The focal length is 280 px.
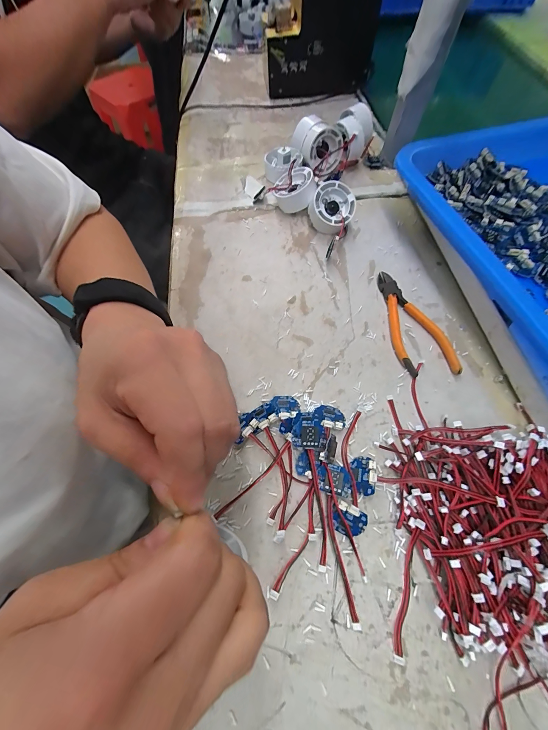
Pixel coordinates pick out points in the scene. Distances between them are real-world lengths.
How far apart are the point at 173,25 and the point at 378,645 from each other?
2.916ft

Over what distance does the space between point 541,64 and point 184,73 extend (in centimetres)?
75.6

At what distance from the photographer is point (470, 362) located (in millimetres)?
274

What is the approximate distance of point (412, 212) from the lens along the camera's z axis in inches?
14.74

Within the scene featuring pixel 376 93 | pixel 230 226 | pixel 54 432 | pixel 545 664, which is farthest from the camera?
pixel 376 93

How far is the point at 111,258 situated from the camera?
24.4cm

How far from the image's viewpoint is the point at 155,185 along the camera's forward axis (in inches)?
26.87

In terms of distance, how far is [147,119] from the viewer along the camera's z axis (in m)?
1.36

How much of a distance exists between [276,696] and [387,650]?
0.08 meters

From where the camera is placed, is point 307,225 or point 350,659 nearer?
point 350,659

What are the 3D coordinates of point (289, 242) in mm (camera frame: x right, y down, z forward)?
(19, -157, 355)

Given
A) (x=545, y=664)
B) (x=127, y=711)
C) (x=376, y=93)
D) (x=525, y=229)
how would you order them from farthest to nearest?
1. (x=376, y=93)
2. (x=525, y=229)
3. (x=545, y=664)
4. (x=127, y=711)

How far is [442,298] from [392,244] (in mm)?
96

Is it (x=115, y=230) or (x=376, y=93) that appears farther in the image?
(x=376, y=93)

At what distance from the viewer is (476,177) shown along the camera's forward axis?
325 mm

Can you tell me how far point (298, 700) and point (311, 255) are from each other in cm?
38.7

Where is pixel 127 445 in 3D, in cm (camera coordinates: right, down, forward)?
(-6.5, 3.6, 12.3)

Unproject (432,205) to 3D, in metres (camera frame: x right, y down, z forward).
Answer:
(0.161, -0.161, 0.281)

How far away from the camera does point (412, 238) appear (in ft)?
1.16

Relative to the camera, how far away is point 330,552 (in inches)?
8.08

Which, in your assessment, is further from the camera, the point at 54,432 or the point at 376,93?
the point at 376,93

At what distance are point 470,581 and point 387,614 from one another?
2.37 inches

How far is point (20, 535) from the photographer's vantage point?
0.14 meters
